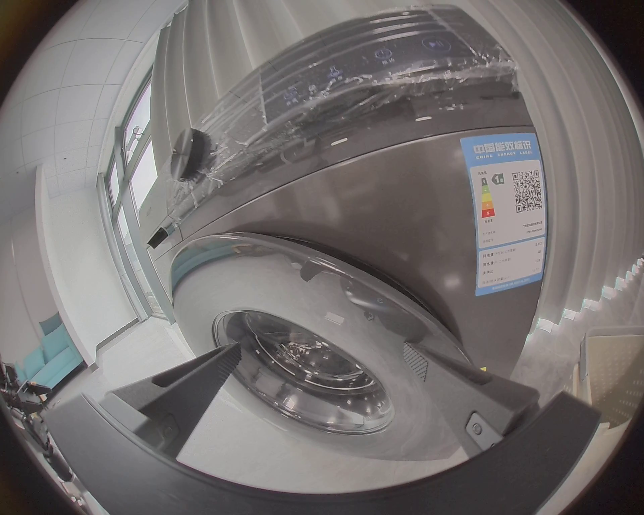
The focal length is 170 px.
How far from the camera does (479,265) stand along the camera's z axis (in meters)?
0.095

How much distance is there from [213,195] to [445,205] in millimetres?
192

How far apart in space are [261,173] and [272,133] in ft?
0.104

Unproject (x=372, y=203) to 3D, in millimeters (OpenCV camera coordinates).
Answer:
(33, -35, 108)

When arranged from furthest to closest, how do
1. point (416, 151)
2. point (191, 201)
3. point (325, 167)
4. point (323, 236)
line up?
point (191, 201)
point (323, 236)
point (325, 167)
point (416, 151)

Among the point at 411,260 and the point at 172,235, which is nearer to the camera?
the point at 411,260

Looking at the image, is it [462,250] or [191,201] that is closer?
[462,250]

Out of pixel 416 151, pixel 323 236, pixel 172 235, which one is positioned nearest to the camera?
pixel 416 151

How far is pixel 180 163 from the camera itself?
139mm

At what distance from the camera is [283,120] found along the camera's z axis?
0.099m

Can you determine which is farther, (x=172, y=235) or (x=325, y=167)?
(x=172, y=235)

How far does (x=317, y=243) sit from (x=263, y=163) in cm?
7.4

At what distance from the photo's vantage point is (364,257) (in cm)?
12.5

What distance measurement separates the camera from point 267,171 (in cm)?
12.2

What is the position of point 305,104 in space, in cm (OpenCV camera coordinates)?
(-1.1, -10.0, 9.1)

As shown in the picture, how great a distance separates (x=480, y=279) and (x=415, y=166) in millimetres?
91

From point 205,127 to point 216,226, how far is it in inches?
4.16

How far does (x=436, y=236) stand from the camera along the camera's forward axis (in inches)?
3.97

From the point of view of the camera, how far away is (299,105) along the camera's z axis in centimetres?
9.3

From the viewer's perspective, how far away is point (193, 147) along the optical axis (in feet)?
0.426

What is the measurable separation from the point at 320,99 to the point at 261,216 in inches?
3.90

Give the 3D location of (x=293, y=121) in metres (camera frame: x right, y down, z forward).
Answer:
(-0.019, -0.091, 0.098)

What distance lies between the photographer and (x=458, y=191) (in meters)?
0.086
